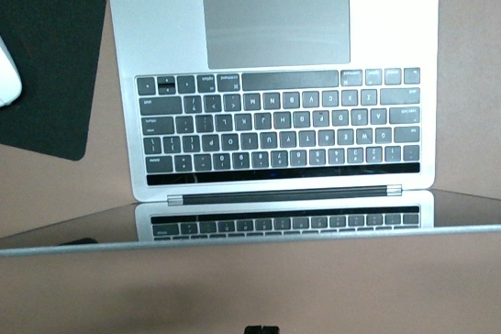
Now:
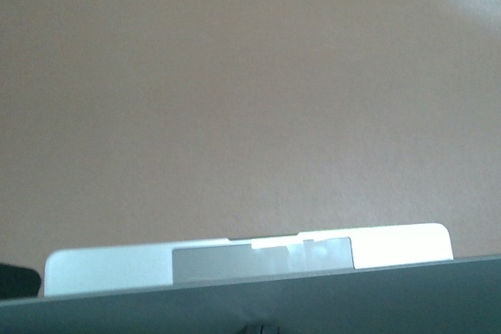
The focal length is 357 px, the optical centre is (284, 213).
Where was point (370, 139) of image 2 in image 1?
out of view
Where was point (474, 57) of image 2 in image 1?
out of view
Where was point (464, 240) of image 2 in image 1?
out of view
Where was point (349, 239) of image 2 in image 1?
out of view
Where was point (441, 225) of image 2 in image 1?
out of view
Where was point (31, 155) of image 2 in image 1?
out of view
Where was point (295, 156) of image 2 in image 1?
out of view
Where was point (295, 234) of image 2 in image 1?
out of view
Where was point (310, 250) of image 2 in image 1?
out of view
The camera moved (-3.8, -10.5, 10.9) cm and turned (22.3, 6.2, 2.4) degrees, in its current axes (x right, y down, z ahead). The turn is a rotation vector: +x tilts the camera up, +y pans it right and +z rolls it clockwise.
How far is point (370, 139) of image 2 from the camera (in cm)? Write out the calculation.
Same point in image 1: out of view, so can't triangulate
Estimated depth ~ 30.7 cm
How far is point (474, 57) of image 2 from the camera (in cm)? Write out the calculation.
Same point in image 1: out of view, so can't triangulate
Estimated depth ~ 34.2 cm
